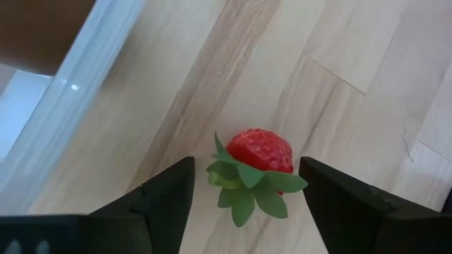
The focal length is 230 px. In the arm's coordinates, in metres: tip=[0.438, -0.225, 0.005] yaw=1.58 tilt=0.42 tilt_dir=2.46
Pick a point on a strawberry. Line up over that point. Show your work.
Strawberry: pixel (252, 161)
Where the gripper would land: (248, 169)
Gap right in the picture ≈ -0.004 m
Gap up in the picture ≈ 0.006 m
Picture right, in the arm's axes = (cos(yaw), sin(yaw)) = (cos(1.58), sin(1.58)) = (-0.009, 1.000)
Picture up, in the arm's axes = (-sin(yaw), cos(yaw)) = (-1.000, -0.009)
Move = gap right * picture right + gap up * picture up = -0.004 * (-0.009, 1.000) + 0.006 * (-1.000, -0.009) = (-0.006, -0.004) m
Goal = tip + move = (0.438, -0.225) + (-0.006, -0.004) = (0.432, -0.229) m
Length of the move = sqrt((-0.006)^2 + (-0.004)^2) = 0.007 m
Lined up before moving (within 0.02 m)? 0.007 < 0.02, so yes
